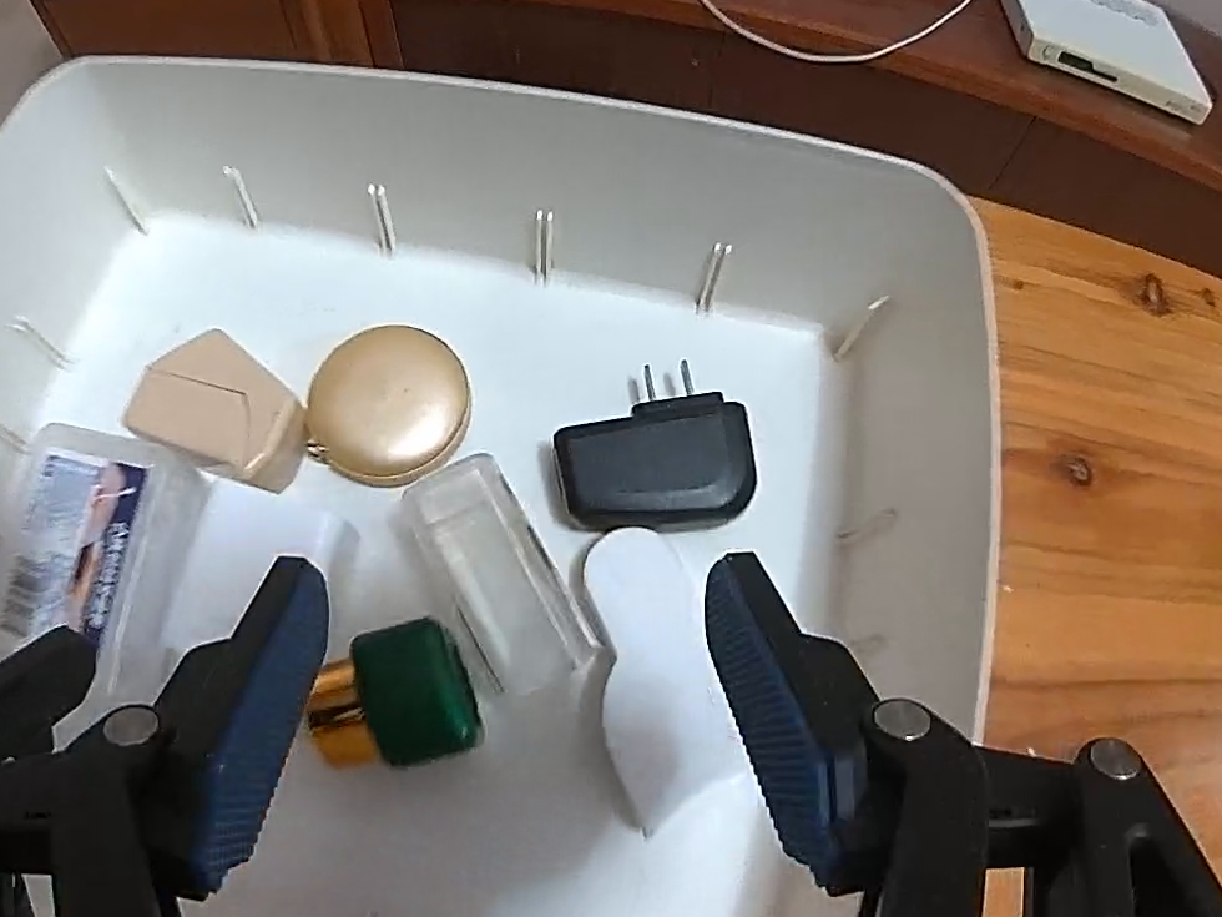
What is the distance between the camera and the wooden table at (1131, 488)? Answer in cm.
22.8 cm
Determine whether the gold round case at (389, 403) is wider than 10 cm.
nope
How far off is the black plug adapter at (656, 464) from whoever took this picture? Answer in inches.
8.6 in
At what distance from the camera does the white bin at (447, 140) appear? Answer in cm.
22.6 cm
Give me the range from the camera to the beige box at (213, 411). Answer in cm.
22.9 cm
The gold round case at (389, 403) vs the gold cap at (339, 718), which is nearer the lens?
the gold cap
